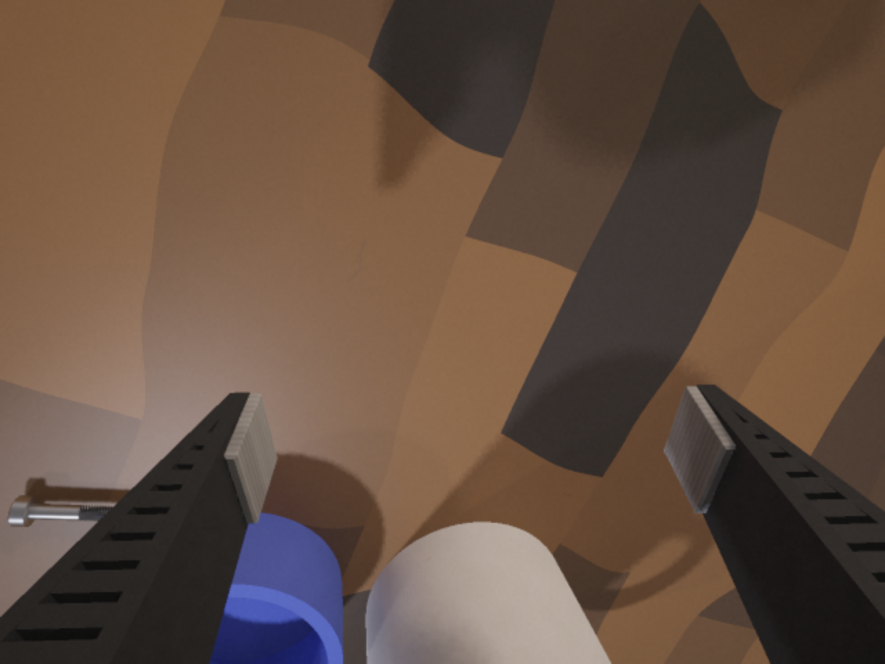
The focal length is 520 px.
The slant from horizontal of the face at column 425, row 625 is 89°.
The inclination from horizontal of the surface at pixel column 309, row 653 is 89°.
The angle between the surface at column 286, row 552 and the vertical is 1°.
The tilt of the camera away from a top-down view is 22°.
